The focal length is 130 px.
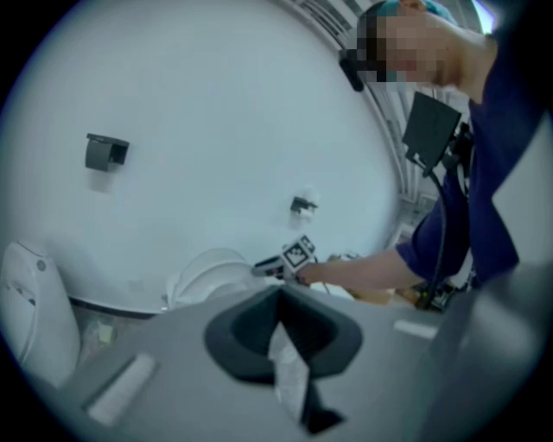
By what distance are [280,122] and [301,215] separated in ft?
1.912

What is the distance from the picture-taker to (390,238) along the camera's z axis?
3.758 metres

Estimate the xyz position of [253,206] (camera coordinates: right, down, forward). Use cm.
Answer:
(-13.6, -8.2, 74.4)

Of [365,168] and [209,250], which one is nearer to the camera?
[209,250]

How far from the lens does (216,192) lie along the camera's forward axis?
1.997 feet

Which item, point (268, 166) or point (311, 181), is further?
point (311, 181)

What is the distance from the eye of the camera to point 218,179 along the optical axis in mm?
592

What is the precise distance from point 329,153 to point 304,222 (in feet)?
1.931

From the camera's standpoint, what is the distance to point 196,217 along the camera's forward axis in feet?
1.942

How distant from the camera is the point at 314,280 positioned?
35.6 cm

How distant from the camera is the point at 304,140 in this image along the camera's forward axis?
76.4 centimetres

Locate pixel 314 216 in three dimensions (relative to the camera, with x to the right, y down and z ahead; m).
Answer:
(0.317, -0.039, 1.061)

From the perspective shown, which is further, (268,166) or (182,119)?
(268,166)

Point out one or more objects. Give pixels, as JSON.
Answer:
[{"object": "toilet", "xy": [208, 276]}]

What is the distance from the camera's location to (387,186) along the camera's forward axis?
1.954 metres

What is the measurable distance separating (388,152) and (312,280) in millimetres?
2500

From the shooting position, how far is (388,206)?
7.789ft

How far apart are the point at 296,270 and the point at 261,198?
519 mm
